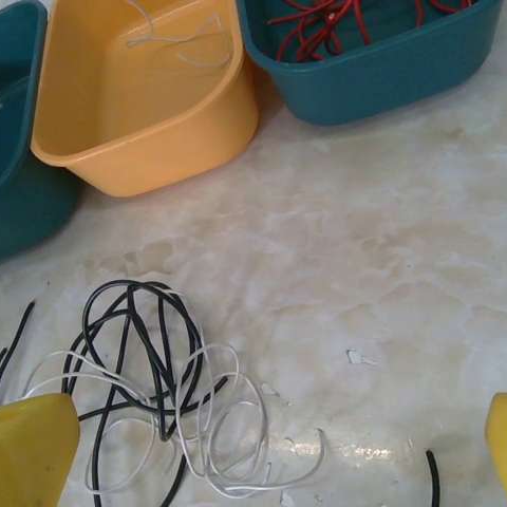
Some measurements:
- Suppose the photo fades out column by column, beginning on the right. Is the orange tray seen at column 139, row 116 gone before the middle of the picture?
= no
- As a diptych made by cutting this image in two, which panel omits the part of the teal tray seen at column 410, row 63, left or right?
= left
